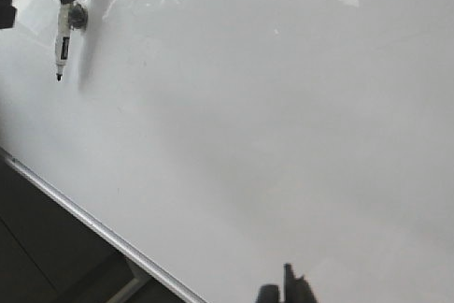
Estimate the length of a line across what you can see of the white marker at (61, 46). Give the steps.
Actual span ≈ 9.7 cm
Edges: (58, 80), (66, 3)
Span in pixels = √((66 − 58)² + (80 − 3)²) = 77 px
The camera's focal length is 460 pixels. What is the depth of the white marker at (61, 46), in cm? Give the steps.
Distance from the camera = focal length × actual span / span in pixels = 460 × 9.7 / 77 = 57.9 cm
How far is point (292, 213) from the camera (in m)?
0.43
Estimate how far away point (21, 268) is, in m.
1.12
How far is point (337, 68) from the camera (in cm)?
38.2
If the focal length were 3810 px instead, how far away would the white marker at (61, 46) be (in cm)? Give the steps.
Distance from the camera = focal length × actual span / span in pixels = 3810 × 9.7 / 77 = 480.0 cm
